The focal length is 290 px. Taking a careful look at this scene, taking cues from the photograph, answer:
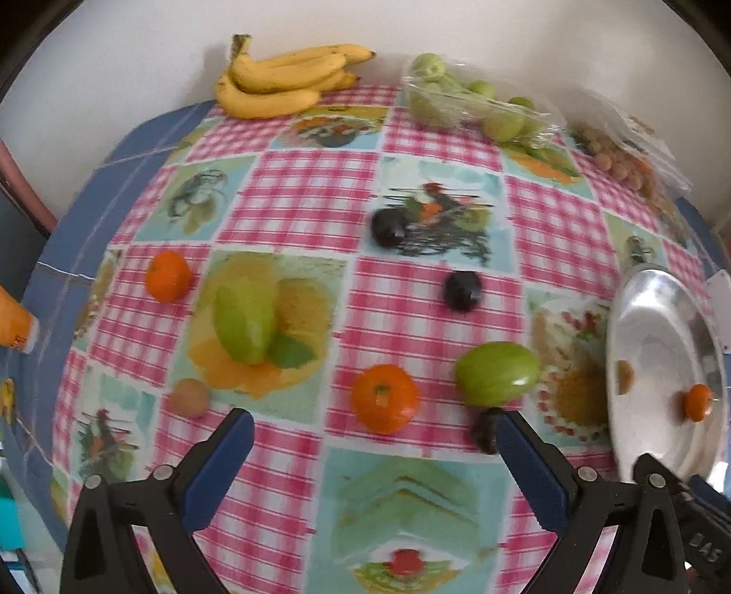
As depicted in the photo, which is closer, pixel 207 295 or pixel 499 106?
pixel 207 295

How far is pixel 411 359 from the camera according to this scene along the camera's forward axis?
17.5 centimetres

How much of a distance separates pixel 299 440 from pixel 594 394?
20.9cm

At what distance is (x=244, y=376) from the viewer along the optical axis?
6.78 inches

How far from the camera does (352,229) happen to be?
0.729 ft

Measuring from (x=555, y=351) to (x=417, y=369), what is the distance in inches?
4.08

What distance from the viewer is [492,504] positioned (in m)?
0.129

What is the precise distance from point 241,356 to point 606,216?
1.218 ft

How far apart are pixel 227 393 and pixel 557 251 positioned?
11.03 inches

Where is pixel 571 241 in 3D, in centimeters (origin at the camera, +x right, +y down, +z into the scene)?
(18.9, -5.6, 21.6)

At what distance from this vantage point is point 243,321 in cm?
15.8

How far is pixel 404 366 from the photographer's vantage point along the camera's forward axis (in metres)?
0.173

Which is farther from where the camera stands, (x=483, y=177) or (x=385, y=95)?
(x=385, y=95)

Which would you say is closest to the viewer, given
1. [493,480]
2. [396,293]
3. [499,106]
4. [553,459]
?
[553,459]

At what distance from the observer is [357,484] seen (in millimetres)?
141

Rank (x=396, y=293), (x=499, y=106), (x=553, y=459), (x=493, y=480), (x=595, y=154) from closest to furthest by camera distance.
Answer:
(x=553, y=459) → (x=493, y=480) → (x=396, y=293) → (x=499, y=106) → (x=595, y=154)

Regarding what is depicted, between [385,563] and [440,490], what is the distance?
2.26 inches

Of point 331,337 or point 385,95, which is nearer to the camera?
point 331,337

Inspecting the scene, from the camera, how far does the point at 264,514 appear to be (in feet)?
0.428

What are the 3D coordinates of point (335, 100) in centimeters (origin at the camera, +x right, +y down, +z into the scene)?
(-4.3, -27.4, 33.6)

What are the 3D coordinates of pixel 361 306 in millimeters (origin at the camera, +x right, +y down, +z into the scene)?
(-2, 6, 193)

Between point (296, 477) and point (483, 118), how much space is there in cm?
36.0

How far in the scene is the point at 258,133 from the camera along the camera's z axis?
30.1cm
